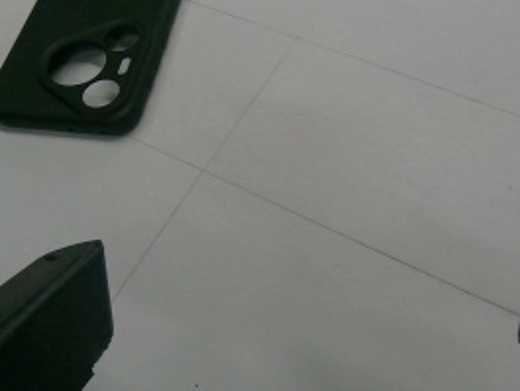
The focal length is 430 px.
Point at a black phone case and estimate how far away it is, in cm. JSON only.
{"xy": [36, 103], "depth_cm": 20.4}
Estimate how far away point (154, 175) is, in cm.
19.7
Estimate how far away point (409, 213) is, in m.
0.183
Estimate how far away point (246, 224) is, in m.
0.184
